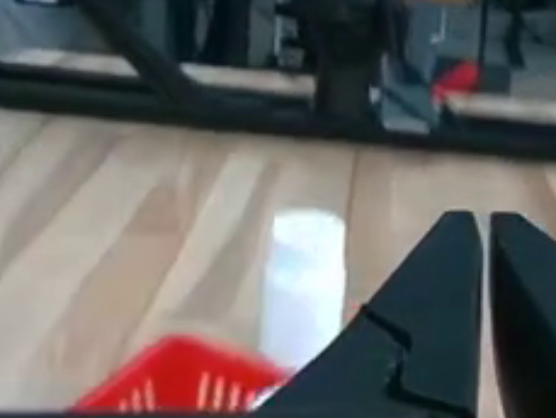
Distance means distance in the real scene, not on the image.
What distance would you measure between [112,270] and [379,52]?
302 mm

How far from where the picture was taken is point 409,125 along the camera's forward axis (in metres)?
0.685

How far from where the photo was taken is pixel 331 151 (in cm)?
67.3

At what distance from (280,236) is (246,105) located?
12.97 inches

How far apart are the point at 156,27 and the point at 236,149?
110.0cm

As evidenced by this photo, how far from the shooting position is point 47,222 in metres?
0.542

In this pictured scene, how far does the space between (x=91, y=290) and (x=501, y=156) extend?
373 mm

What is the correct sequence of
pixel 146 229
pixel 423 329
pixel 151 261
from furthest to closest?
pixel 146 229 > pixel 151 261 > pixel 423 329

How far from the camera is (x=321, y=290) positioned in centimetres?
39.2

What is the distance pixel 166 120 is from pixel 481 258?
25.08 inches

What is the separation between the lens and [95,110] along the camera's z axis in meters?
0.715

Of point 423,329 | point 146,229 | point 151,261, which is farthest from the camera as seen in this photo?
point 146,229

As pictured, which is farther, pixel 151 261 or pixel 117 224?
pixel 117 224

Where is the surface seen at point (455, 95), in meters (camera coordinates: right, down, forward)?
(0.175, -0.111, 0.760)

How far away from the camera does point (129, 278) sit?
48.4cm

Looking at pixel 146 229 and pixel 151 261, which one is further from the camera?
pixel 146 229

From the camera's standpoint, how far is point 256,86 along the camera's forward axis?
2.652ft

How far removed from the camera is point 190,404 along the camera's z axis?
33.3 cm

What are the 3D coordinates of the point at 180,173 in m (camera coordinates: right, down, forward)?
(-0.070, -0.028, 0.623)

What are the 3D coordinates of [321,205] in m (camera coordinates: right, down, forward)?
(0.033, -0.003, 0.585)

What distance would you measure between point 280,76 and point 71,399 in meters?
0.509

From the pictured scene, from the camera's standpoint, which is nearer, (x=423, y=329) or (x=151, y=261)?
(x=423, y=329)

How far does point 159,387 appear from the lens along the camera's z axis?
1.086 feet
